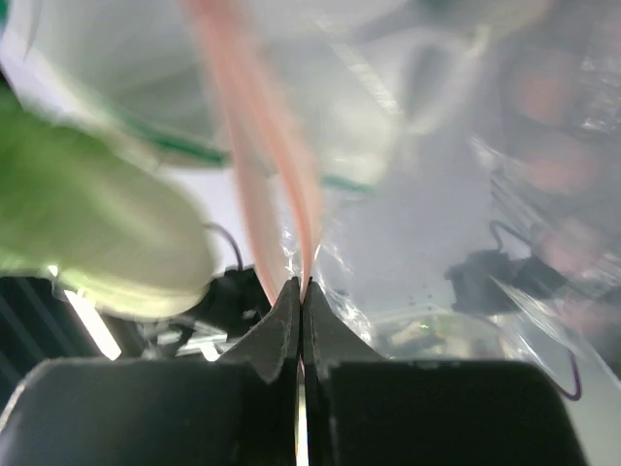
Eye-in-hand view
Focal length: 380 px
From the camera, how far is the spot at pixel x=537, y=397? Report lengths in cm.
3.2 cm
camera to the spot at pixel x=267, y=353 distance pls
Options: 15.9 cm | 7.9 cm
7.9 cm
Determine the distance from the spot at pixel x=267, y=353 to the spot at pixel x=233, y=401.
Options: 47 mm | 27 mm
47 mm
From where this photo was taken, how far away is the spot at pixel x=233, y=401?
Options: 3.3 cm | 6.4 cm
3.3 cm
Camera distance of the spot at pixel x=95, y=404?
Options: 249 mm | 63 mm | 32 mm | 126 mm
32 mm
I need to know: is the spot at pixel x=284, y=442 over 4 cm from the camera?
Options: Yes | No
Yes
